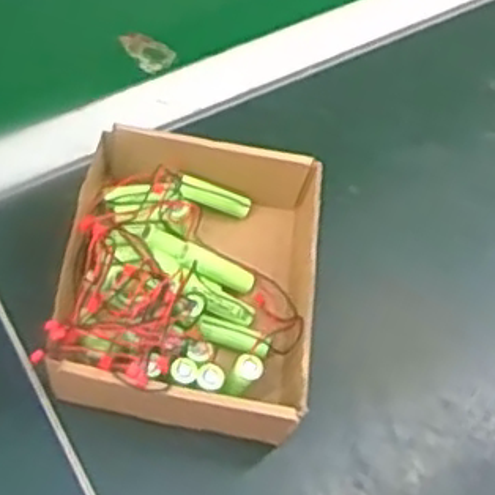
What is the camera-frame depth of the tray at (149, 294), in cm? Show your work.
Opposite edges: (214, 141), (166, 425)
True span across the view ≈ 17.0 cm
Apparent span = √((214 − 166)² + (425 − 141)²) = 288 px
Focal length ≈ 880 px
Distance from the camera = focal length × true span / apparent span = 880 × 17.0 / 288 = 51.9 cm
